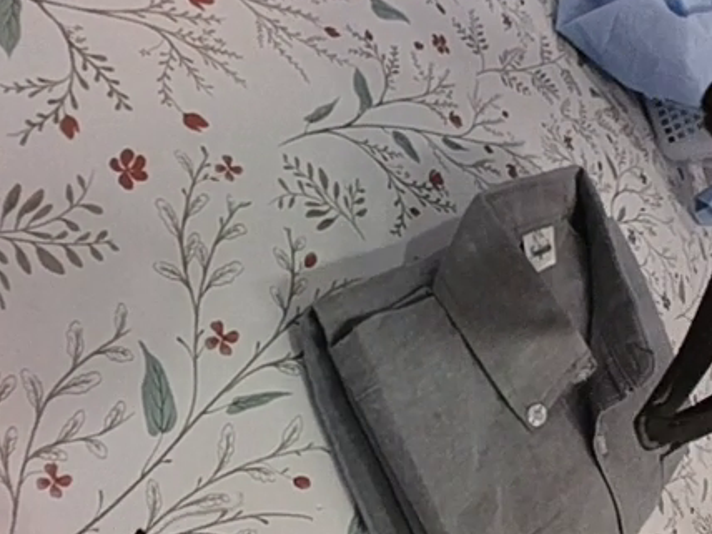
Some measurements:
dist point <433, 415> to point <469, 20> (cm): 30.3
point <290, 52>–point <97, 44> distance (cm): 10.2
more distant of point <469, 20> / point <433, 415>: point <469, 20>
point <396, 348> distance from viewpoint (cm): 22.9
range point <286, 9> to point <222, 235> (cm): 14.1
